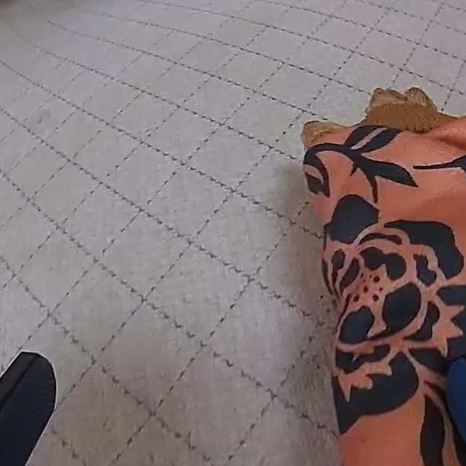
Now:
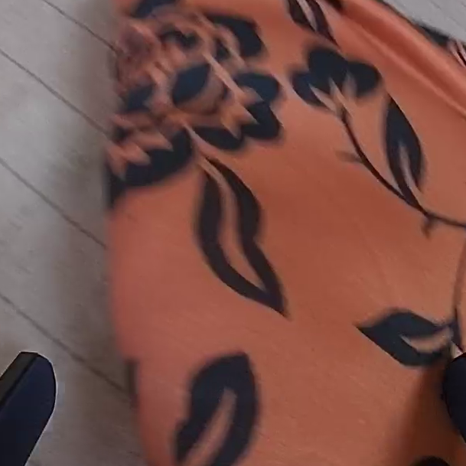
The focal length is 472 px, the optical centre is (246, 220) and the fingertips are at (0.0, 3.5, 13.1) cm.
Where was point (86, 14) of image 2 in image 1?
[284, 203]
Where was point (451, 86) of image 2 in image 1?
out of view
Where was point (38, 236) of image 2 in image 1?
[276, 434]
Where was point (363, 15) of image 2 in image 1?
out of view
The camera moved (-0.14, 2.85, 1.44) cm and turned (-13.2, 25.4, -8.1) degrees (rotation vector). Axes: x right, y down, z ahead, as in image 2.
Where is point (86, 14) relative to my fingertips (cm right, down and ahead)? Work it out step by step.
In image 1: (284, 203)
Lens distortion: too large to triangulate
Depth ≈ 17.7 cm
Right of the camera ≈ -6.8 cm
Down from the camera ≈ -8.7 cm
From the fingertips = (right, down, depth) - fingertips = (-6.8, -8.7, 17.7) - (0.0, 3.5, 13.1) = (-6.8, -12.2, 4.6) cm
Would closing now pinch that exact spot? no
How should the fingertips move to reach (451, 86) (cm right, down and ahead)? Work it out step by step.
In image 1: out of view, so can't triangulate
Depth ≈ 17.7 cm
Right of the camera ≈ 8.5 cm
Down from the camera ≈ -5.5 cm
From the fingertips = (right, down, depth) - fingertips = (8.5, -5.5, 17.7) - (0.0, 3.5, 13.1) = (8.5, -9.0, 4.6) cm
Would closing now pinch that exact spot? no
